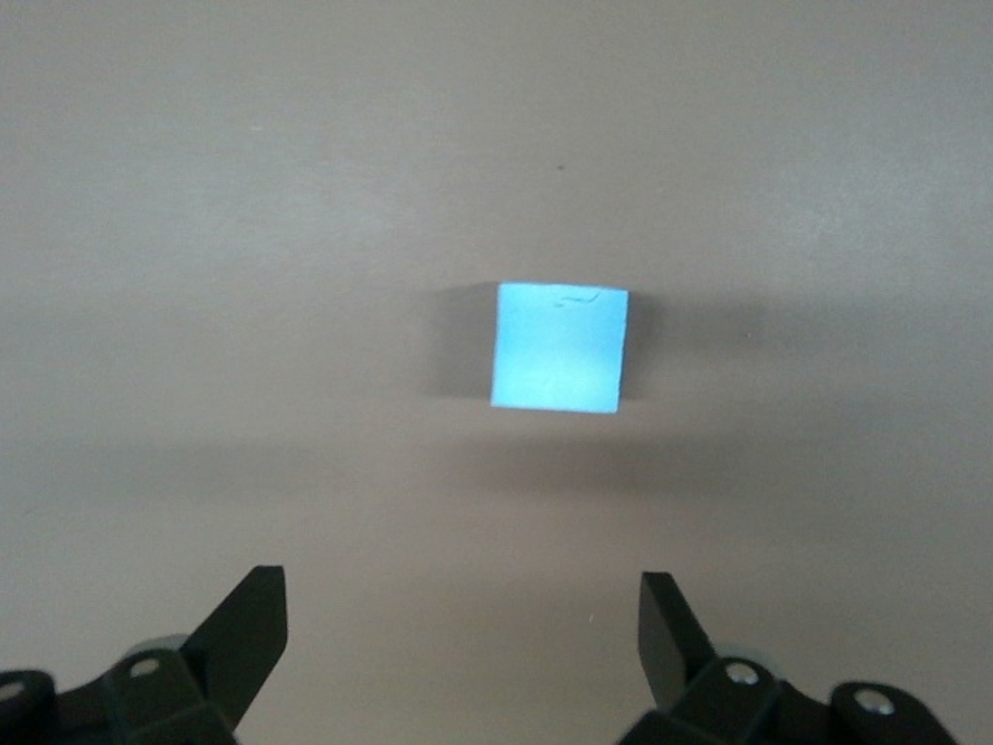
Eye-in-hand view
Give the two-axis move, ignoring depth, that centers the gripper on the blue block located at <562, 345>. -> Shift 3.9 cm right and 6.7 cm up.
